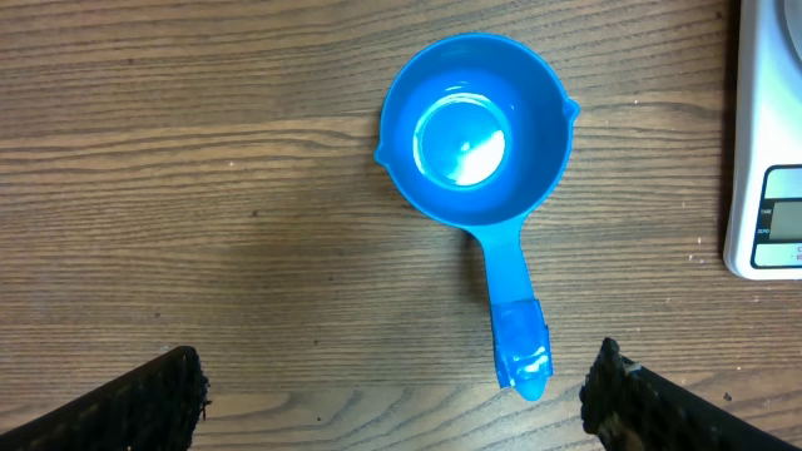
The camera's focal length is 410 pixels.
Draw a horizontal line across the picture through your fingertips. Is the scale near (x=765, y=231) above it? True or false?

true

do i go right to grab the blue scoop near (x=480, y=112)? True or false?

true

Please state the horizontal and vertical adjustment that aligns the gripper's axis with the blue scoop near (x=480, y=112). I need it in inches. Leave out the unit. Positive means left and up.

[-1.7, 1.2]

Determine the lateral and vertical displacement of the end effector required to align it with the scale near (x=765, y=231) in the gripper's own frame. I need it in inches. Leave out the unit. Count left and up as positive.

[-7.6, -1.0]

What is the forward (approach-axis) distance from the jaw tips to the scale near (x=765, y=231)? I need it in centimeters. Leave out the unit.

12.0

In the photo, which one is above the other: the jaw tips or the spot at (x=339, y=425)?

the jaw tips

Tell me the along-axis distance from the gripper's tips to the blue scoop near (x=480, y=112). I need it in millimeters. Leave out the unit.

156

